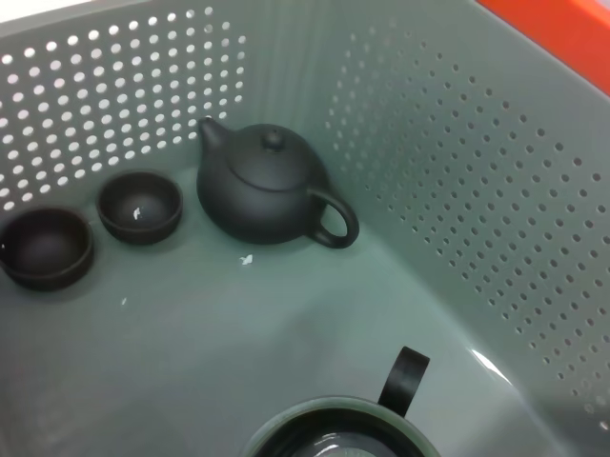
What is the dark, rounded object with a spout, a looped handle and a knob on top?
A teapot

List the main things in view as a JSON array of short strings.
["teapot", "small dark cup", "small dark cup", "mug", "perforated bin"]

Camera distance of the teapot at (268, 186)?
Its depth is about 13.0 inches.

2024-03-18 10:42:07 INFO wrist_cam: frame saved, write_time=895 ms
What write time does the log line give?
The log line gives a write time of 895 ms.

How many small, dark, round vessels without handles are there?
There are two of them.

